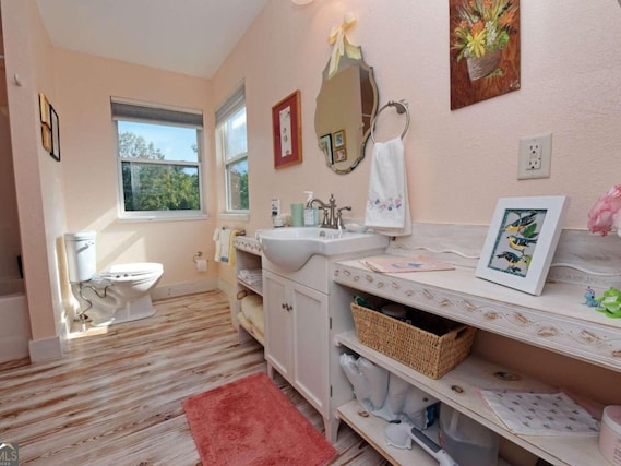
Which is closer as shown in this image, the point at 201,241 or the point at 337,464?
the point at 337,464

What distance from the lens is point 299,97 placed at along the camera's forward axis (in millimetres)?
1851

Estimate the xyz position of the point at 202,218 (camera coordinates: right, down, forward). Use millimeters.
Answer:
(-1306, -170, 3341)

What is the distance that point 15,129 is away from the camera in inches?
67.3

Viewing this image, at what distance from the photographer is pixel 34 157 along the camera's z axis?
176 cm

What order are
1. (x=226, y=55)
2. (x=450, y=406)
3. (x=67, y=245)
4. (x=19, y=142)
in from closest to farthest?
1. (x=450, y=406)
2. (x=19, y=142)
3. (x=67, y=245)
4. (x=226, y=55)

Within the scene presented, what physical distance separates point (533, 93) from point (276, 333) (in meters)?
1.45

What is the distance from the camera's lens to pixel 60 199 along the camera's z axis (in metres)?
2.41

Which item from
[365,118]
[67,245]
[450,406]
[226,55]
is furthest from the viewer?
[226,55]

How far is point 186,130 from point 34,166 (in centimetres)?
171

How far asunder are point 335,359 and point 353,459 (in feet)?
1.28

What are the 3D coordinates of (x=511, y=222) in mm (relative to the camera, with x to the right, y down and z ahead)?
(594, -32, 867)

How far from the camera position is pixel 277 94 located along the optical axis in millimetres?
2083

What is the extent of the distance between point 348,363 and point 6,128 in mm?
3156

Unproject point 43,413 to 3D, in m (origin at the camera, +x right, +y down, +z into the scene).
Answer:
(-1.36, 0.92, 1.37)

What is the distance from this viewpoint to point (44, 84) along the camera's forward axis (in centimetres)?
208

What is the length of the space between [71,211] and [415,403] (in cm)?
324

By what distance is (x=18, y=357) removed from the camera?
1.87 m

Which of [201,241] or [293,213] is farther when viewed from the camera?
[201,241]

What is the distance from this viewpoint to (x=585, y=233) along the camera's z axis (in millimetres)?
805

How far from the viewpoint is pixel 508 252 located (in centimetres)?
83

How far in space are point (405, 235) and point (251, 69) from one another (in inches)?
80.9
